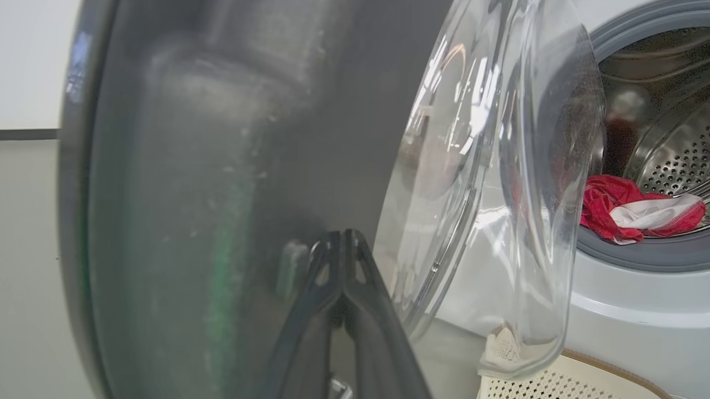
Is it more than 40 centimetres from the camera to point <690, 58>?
yes
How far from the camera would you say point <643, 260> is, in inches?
17 inches
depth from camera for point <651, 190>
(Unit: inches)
25 inches
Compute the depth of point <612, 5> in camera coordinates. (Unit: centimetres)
34 centimetres
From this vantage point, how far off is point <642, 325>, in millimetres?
449 millimetres
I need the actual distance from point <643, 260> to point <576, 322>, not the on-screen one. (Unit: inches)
5 inches
